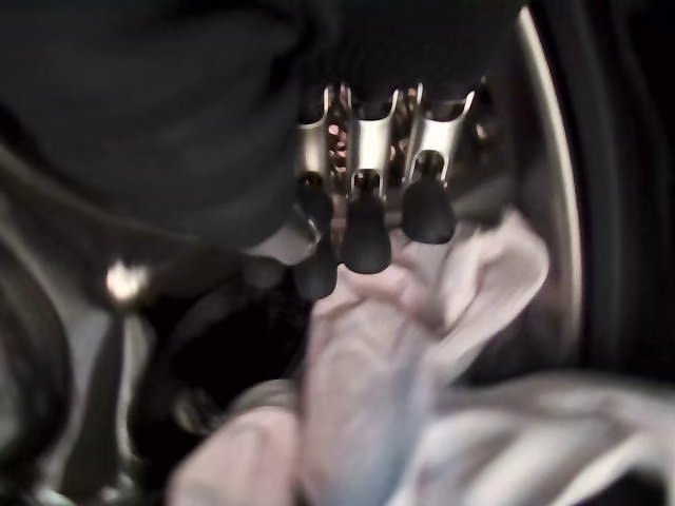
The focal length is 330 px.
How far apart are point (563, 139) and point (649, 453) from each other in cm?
13.0

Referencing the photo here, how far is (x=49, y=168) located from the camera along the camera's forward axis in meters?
0.168

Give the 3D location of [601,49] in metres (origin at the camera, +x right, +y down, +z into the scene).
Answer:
(0.115, -0.090, 0.134)

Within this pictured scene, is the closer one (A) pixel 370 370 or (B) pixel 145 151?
(B) pixel 145 151

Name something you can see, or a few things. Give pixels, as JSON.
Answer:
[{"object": "white cloth", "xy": [368, 369]}]

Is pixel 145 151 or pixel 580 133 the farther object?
pixel 580 133

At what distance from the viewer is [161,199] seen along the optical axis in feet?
0.205

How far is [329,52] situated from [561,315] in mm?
163

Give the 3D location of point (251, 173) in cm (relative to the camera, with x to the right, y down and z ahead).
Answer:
(-1.3, -1.8, 6.4)

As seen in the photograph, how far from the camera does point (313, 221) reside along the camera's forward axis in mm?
108

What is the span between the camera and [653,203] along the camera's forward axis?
14.0 centimetres

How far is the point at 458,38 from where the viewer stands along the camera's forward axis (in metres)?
0.061

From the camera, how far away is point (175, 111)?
1.86 inches

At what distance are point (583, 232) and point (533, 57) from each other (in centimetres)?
8.0

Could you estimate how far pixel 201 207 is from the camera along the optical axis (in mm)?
67

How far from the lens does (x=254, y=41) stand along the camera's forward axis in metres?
0.047

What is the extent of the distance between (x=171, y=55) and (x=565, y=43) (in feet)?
0.544

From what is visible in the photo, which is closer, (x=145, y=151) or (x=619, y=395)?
(x=145, y=151)
